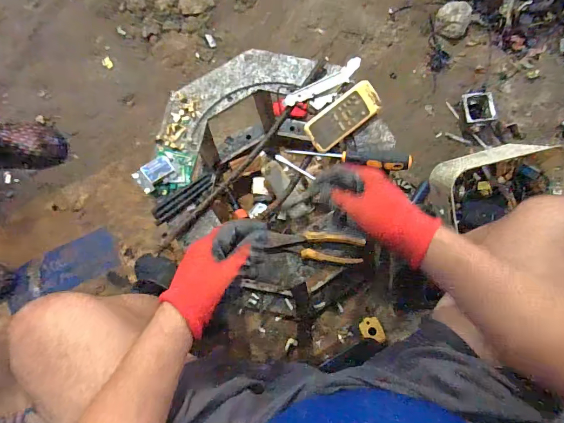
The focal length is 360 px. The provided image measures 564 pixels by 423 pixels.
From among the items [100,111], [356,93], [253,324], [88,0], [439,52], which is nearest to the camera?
[356,93]

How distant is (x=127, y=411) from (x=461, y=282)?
0.365 m

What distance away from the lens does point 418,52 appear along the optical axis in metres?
1.001

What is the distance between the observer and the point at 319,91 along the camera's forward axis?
62.9 centimetres

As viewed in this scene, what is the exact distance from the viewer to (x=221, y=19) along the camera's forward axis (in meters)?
1.153

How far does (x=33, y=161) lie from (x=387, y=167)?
94.0 centimetres

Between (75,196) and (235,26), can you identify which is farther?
(235,26)

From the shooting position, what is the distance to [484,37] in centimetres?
100.4

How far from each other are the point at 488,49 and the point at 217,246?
100.2 cm

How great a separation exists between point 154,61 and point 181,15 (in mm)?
164

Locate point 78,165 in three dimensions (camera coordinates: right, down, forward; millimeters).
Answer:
(-537, -115, 1042)

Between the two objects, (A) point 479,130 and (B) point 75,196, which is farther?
(B) point 75,196

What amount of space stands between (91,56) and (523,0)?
1.228 metres

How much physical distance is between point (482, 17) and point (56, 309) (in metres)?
1.194

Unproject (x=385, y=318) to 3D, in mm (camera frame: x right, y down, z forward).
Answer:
(260, 268, 855)

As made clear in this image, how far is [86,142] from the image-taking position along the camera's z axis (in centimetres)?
106.4

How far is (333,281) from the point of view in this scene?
0.882 metres

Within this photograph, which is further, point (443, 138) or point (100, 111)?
point (100, 111)

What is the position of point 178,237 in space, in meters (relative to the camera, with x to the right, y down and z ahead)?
(-0.161, 0.044, 0.593)

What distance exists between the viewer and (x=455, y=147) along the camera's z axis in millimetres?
945

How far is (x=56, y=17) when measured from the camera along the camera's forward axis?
1.209 metres

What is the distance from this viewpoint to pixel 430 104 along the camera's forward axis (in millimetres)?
972

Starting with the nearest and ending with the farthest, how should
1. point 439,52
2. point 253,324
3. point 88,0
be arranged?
1. point 253,324
2. point 439,52
3. point 88,0
